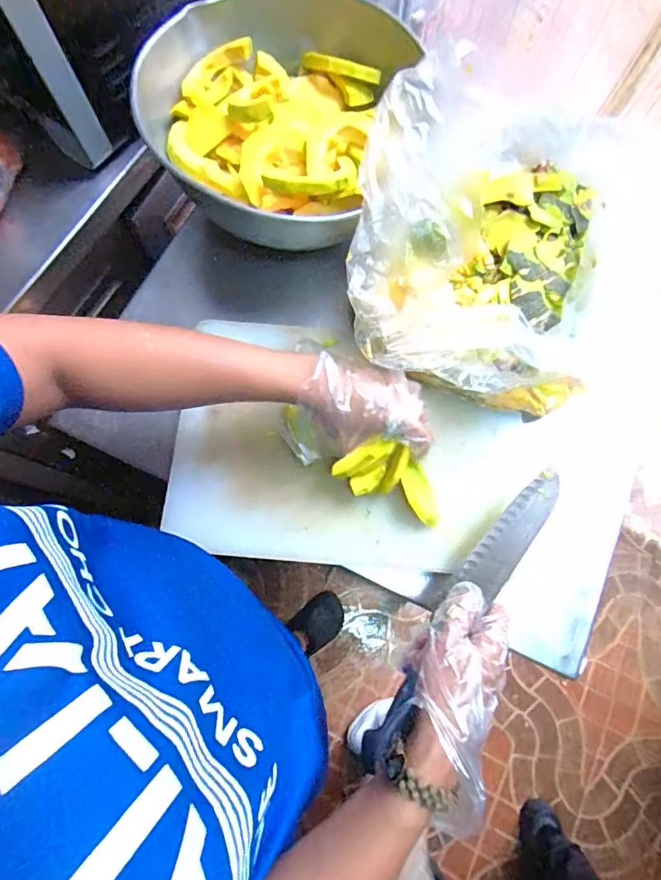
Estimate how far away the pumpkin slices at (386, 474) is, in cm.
43.9
